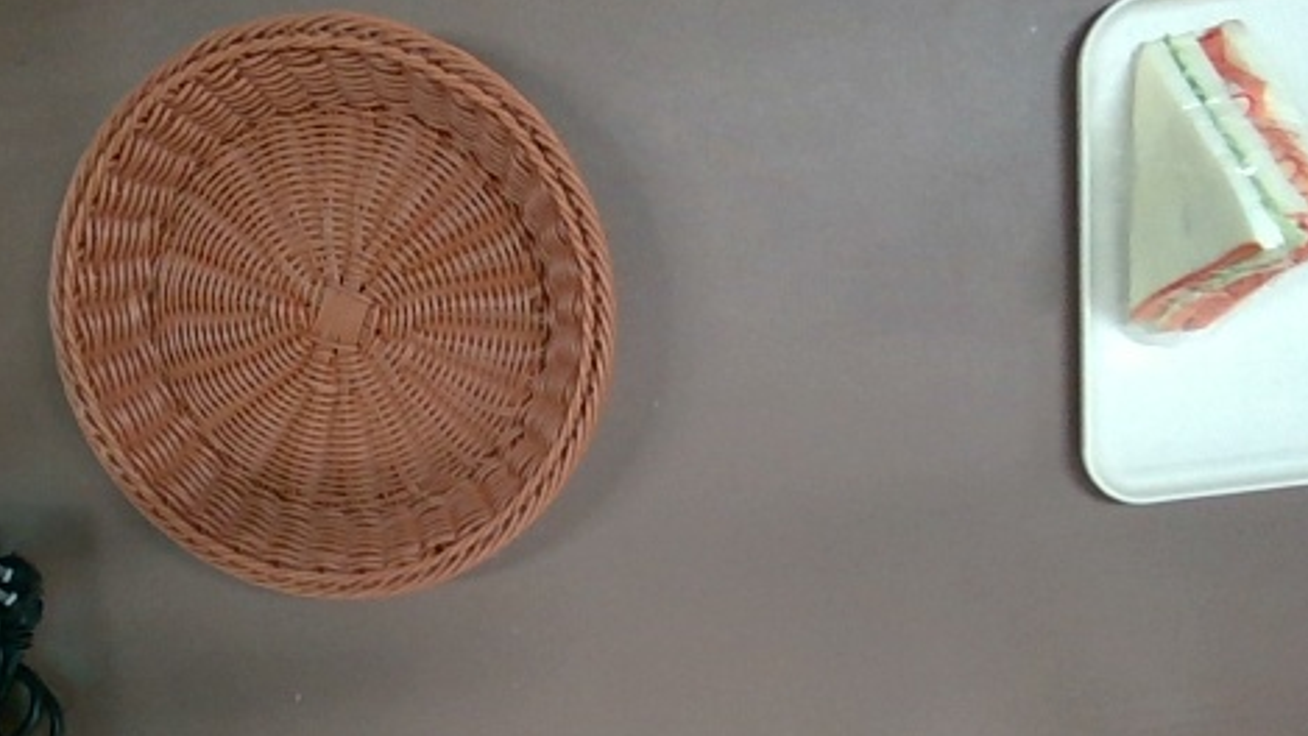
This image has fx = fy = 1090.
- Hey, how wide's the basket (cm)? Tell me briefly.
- To fit around the basket, the fingers should spread 29.0 cm.
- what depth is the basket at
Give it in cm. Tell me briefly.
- The estimated depth of the basket from the camera is 59.2 cm.
